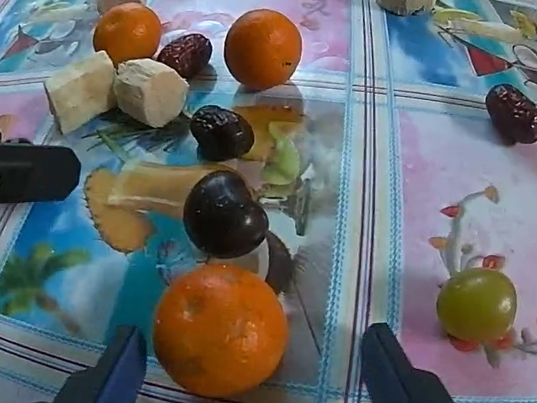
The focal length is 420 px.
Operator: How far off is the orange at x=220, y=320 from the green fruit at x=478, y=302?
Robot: distance from the green fruit at x=478, y=302 to the orange at x=220, y=320 is roughly 71 mm
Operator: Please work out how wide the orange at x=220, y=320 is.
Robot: The orange at x=220, y=320 is approximately 33 mm in width.
